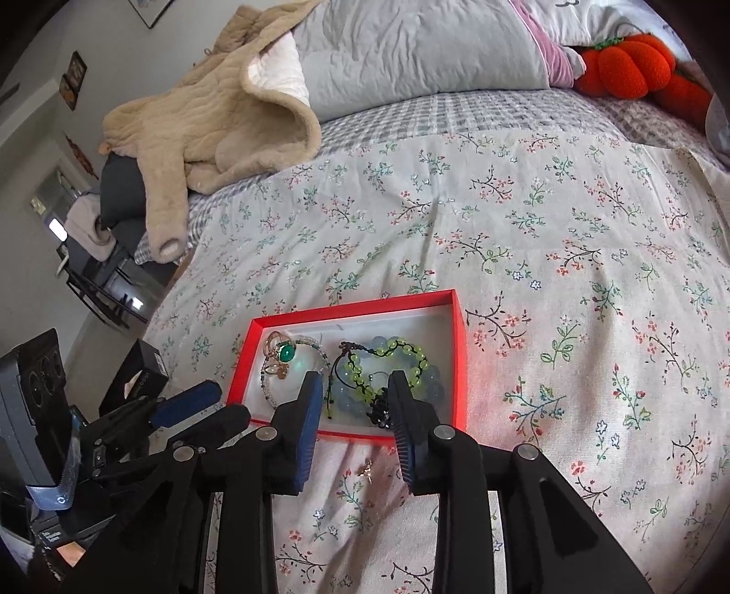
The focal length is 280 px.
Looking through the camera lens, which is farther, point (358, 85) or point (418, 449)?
point (358, 85)

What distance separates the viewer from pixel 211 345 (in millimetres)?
335

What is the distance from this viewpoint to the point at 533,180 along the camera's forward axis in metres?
0.267

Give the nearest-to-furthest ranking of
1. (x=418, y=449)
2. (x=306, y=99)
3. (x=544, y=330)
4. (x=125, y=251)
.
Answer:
(x=418, y=449) < (x=544, y=330) < (x=306, y=99) < (x=125, y=251)

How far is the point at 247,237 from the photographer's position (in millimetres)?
503

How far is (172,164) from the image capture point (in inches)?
28.72

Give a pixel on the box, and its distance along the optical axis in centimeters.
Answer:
(357, 308), 20.4 centimeters

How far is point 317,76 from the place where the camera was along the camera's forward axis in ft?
1.715

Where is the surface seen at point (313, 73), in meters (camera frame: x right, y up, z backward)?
(-0.112, 0.599, -0.522)

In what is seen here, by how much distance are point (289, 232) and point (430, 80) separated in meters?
0.463

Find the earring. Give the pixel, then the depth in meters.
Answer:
(365,470), 0.186 meters

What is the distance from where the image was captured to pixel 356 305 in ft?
0.662

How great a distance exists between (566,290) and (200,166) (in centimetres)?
108.9

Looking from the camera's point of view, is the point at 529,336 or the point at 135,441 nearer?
the point at 135,441

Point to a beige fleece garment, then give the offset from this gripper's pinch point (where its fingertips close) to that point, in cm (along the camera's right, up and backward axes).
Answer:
(219,114), offset (-46.9, 69.5, -56.9)

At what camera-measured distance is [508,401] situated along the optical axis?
165mm

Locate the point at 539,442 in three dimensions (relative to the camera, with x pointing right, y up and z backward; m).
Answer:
(0.116, -0.085, -0.136)

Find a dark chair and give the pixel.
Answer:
(114, 192)

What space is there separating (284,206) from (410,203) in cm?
24.4

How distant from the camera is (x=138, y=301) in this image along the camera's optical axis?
2.041 meters

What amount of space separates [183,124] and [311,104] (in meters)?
0.537
